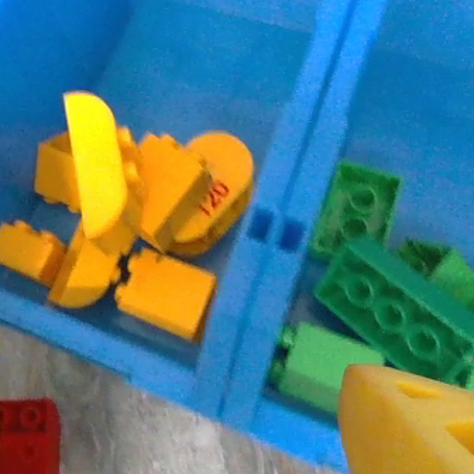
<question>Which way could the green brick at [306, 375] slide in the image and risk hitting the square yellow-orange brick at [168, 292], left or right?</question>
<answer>Left</answer>
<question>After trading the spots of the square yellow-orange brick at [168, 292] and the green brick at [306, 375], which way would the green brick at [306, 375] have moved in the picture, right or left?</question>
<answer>Left</answer>
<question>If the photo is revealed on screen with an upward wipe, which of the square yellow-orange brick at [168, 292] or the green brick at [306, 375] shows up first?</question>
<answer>The green brick</answer>
